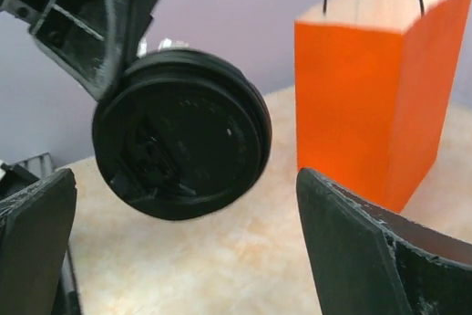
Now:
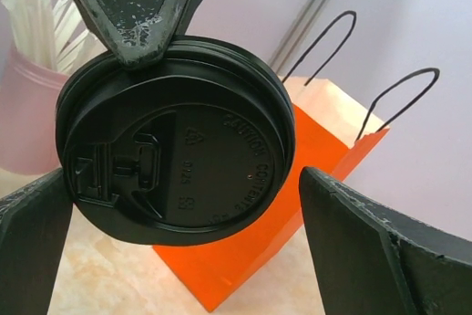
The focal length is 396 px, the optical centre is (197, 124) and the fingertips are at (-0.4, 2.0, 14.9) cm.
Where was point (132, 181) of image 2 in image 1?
[156, 173]
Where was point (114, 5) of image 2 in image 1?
[86, 66]
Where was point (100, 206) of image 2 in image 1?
[146, 200]
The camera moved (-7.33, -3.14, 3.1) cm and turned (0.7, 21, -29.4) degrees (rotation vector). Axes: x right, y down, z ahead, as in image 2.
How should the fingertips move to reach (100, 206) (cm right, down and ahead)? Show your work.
In image 1: (146, 200)
Lens distortion: small
With the camera's turn undone = (146, 200) rotated by (-0.7, -21, 29.4) degrees = (-49, 136)
Shift in x = -49 - 100 = -149 px
Pixels from centre = -49 - 197 = -246 px
Depth = (focal length * move right - pixels from centre * move ahead) / shift = (396 * (-7.33) - (-246) * 3.1) / (-149) = (-2902.68 - (-762.6)) / (-149) = -2140.08 / (-149) = 14.4 cm
Right of the camera = (x - centre x) * depth / focal length = (100 - 197) * 14.4 / 396 = -3.5 cm
Down from the camera = (y - centre y) * depth / focal length = (206 - 124) * 14.4 / 396 = 3.0 cm
From the fingertips = (right, down, depth) - fingertips = (-3.5, 3.0, 14.4) - (-0.4, 2.0, 14.9) = (-3.1, 1.0, -0.5) cm
Between the fingers? maybe
